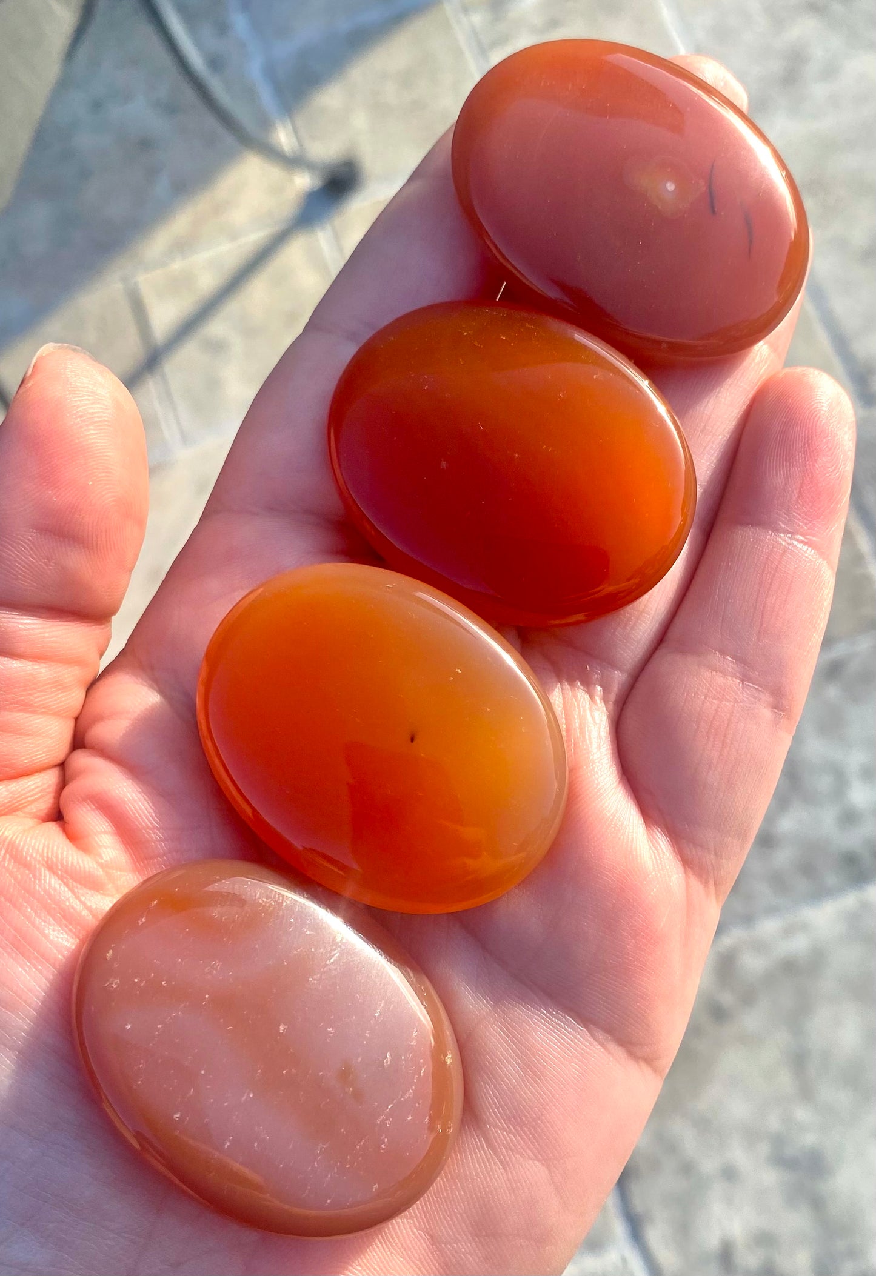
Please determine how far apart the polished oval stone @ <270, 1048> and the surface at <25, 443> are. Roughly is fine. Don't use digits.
three inches
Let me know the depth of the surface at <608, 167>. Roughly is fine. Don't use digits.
nine inches
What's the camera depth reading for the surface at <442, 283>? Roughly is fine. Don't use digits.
ten inches
